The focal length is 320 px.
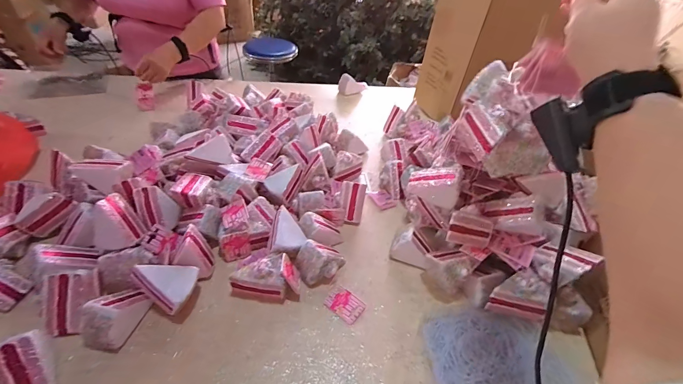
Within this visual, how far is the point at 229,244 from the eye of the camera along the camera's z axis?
55.3cm

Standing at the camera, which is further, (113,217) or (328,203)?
(328,203)

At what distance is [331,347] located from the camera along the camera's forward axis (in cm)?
47.7

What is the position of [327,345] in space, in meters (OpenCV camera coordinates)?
(-0.021, 0.232, 0.479)

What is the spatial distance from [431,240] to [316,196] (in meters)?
0.246

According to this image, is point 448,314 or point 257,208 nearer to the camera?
point 448,314

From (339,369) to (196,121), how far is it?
0.669 meters

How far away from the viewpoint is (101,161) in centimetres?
58.8

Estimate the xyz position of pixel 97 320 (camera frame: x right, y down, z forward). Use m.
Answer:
(-0.319, 0.168, 0.413)

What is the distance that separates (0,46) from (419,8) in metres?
2.414

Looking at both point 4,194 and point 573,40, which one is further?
point 4,194

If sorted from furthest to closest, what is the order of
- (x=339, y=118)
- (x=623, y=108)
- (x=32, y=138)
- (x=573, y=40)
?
(x=339, y=118) → (x=32, y=138) → (x=573, y=40) → (x=623, y=108)

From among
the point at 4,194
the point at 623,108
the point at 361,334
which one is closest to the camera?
the point at 623,108

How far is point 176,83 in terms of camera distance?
987 millimetres

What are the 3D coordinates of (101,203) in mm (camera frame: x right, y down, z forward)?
(-379, 18, 499)

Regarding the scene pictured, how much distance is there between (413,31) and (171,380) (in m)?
2.642

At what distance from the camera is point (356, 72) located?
232.6cm

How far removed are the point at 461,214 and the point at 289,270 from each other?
29.2cm

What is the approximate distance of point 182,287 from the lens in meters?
0.469

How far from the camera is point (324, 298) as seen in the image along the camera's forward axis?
530 millimetres

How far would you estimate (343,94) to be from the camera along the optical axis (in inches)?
43.43

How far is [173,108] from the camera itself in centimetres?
97.8

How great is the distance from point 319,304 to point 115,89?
981 mm
